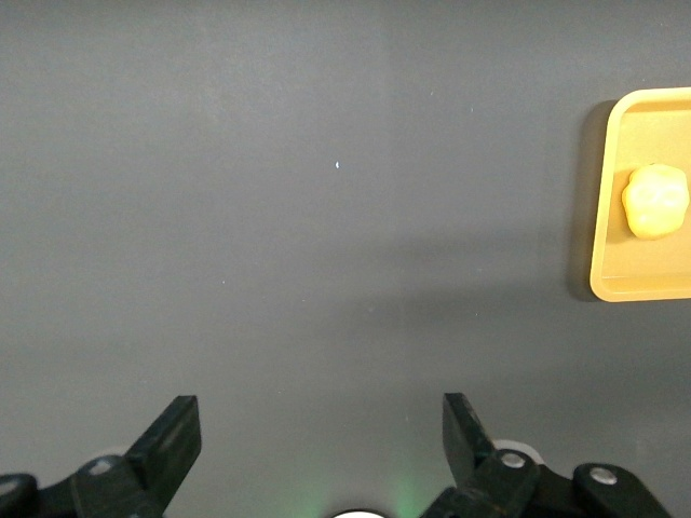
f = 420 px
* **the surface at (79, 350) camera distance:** 589 millimeters
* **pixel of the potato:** (653, 201)
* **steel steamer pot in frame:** false
